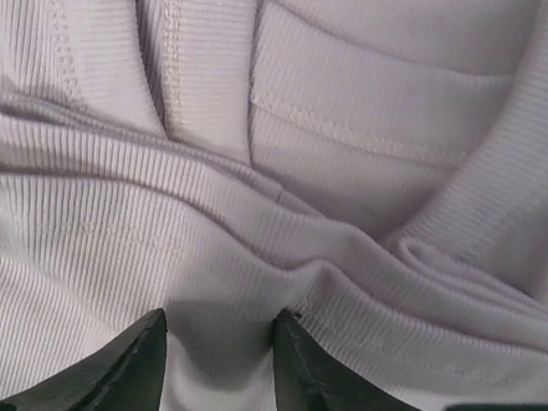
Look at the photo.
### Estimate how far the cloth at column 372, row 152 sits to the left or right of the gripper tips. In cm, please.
Right: 4.5 cm

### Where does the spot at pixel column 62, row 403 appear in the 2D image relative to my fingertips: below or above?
Below

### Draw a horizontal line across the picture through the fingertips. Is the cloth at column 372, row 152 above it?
Yes

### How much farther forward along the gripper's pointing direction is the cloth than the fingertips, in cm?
3.4 cm

